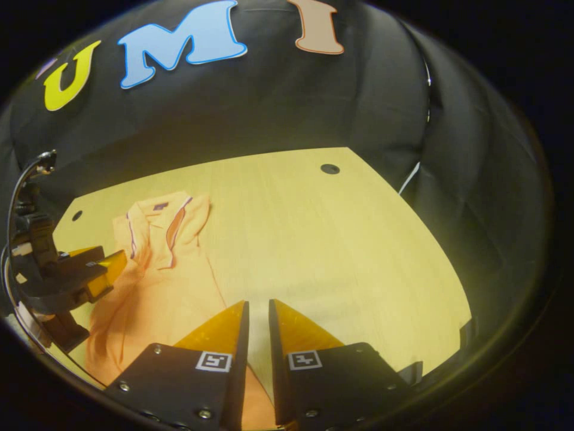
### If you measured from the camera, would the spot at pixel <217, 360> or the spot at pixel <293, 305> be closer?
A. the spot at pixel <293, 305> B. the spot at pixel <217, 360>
B

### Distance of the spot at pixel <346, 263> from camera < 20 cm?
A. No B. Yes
A

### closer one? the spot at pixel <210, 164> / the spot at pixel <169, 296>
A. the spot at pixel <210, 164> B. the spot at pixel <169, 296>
B

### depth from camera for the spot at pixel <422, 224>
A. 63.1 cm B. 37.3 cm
B

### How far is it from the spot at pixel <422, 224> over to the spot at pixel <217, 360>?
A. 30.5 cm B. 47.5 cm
B

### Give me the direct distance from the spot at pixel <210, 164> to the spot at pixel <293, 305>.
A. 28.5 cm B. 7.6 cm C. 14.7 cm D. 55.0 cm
D

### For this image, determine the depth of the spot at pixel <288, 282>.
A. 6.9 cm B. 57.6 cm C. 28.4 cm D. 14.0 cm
C

